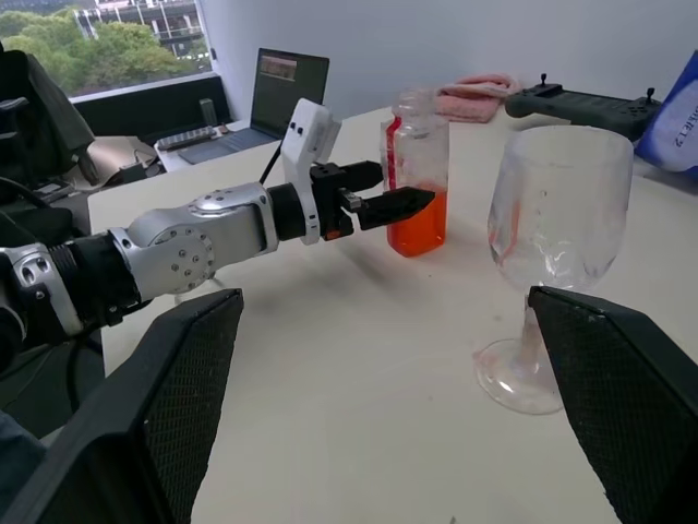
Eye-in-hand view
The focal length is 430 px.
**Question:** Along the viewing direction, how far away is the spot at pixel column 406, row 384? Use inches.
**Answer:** About 12.3 in from the camera.

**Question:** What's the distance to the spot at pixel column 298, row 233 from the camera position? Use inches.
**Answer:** The camera is 15.4 in from the spot at pixel column 298, row 233.

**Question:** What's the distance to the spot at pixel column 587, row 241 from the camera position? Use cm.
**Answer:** 22.2 cm from the camera.

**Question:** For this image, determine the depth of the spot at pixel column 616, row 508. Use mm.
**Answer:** The spot at pixel column 616, row 508 sits about 73 mm away.

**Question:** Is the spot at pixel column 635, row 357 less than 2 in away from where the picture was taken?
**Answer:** no

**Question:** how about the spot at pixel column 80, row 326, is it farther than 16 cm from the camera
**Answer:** yes

